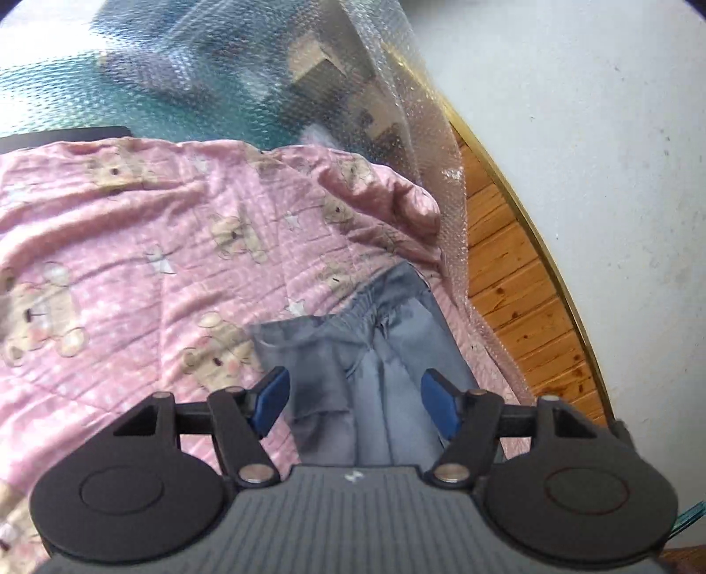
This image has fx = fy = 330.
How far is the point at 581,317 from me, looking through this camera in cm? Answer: 59.2 centimetres
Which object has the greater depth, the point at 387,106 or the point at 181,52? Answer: the point at 387,106
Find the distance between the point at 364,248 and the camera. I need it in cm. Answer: 46.6 centimetres
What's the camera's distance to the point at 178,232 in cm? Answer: 22.3 centimetres
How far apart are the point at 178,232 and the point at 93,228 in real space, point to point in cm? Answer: 7.3 centimetres
